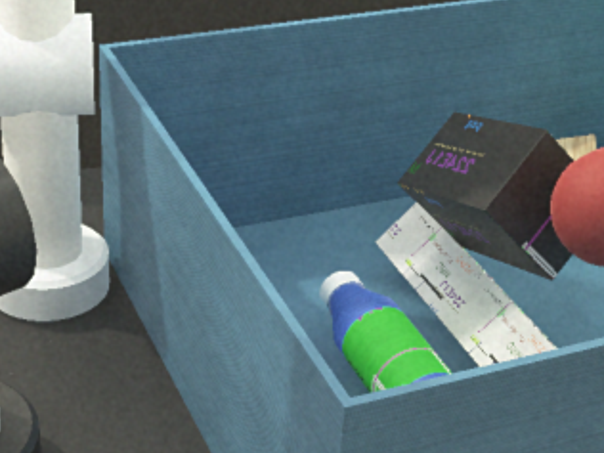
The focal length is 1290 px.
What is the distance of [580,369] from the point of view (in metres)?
0.64

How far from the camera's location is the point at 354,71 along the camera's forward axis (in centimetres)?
97.8

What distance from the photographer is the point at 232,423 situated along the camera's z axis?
2.451 ft

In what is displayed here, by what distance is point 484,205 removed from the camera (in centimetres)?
79.7

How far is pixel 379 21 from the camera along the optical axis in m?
0.96

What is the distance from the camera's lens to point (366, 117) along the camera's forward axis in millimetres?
1005

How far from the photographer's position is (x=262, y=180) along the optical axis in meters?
1.00
